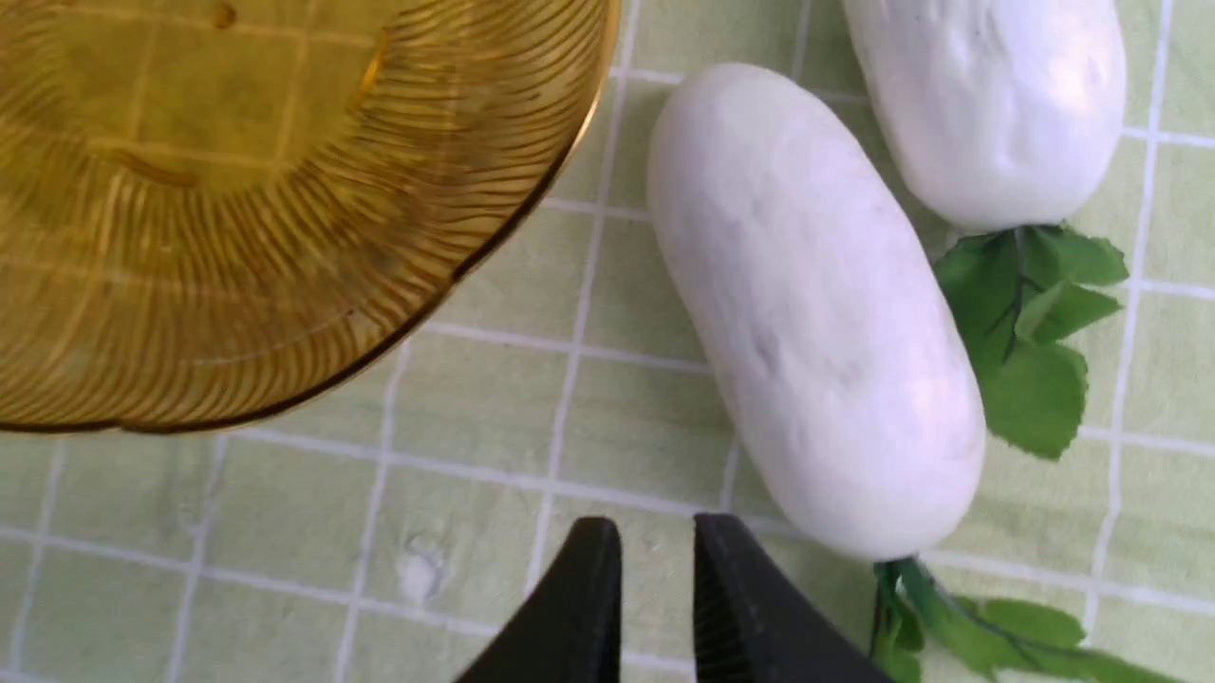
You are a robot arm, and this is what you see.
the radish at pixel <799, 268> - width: 0.053 meters
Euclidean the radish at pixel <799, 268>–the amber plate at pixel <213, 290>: 0.164 meters
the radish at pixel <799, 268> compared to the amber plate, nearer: the radish
